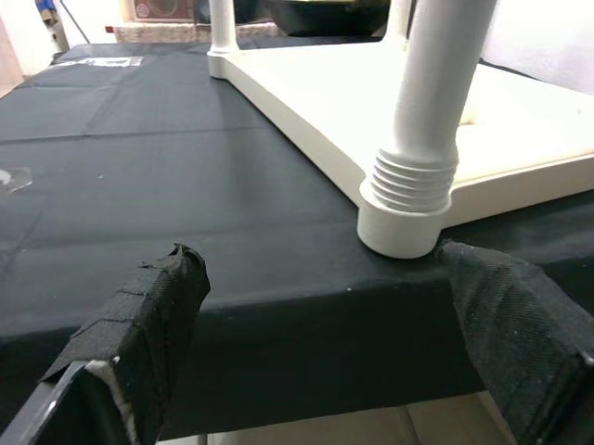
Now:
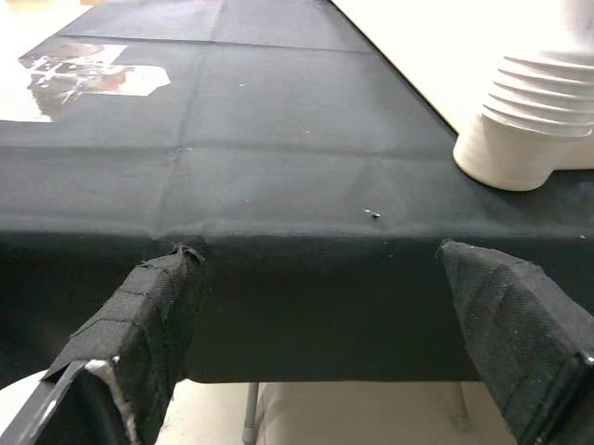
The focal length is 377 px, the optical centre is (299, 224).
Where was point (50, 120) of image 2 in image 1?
out of view
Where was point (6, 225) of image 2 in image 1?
out of view
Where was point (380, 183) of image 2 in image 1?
[210, 257]
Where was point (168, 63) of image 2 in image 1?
[35, 162]
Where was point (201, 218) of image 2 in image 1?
[19, 323]
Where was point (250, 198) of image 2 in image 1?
[76, 294]
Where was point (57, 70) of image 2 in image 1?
out of view
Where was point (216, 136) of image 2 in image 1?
[61, 233]
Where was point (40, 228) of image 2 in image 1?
out of view
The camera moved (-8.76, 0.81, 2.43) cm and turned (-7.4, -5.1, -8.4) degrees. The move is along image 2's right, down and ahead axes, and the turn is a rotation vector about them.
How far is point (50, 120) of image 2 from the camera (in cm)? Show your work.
In image 1: out of view, so can't triangulate
Depth ≈ 26.1 cm
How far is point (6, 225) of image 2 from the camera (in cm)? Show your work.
In image 1: out of view, so can't triangulate
Depth ≈ 18.6 cm
